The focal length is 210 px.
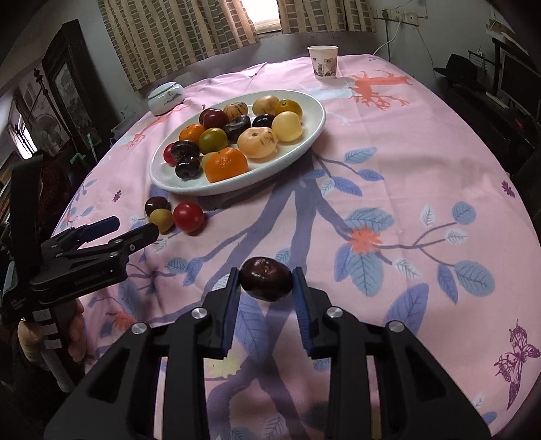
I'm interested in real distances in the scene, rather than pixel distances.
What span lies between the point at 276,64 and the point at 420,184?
655 mm

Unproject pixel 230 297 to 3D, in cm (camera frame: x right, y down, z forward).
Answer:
(-1.7, 3.5, 9.0)

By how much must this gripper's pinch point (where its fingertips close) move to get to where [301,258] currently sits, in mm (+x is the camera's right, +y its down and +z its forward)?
(25, -8, 29)

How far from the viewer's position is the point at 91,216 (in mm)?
303

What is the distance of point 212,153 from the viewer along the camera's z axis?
23.1cm

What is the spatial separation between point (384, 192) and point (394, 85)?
0.31 m

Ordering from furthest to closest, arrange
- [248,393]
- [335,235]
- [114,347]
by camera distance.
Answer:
[335,235] > [248,393] > [114,347]

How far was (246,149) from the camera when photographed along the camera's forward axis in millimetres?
224

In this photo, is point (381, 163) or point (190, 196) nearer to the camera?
point (381, 163)

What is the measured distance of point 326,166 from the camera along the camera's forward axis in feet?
0.70

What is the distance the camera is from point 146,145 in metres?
0.41

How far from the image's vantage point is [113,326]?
0.14m

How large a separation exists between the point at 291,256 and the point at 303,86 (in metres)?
0.40

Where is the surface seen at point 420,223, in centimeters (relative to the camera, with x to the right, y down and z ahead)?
(12.8, 0.2, 14.1)

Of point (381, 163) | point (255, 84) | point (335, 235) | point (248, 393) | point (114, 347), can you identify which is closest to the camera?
point (114, 347)

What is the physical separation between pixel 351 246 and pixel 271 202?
8.8 centimetres

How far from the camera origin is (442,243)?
0.12 meters

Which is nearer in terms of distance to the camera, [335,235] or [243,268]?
[243,268]

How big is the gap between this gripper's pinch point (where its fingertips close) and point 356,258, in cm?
6.7

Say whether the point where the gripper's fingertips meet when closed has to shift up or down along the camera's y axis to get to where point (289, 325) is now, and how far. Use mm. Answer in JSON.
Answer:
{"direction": "down", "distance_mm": 34}

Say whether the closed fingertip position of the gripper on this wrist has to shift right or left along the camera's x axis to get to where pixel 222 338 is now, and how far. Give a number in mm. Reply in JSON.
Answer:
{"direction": "left", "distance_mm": 17}

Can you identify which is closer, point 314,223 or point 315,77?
point 314,223

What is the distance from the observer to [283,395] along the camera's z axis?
0.302ft

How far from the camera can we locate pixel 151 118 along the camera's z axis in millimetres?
579

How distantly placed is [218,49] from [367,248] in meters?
1.18

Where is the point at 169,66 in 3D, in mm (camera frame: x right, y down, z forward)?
(-626, -988, 947)
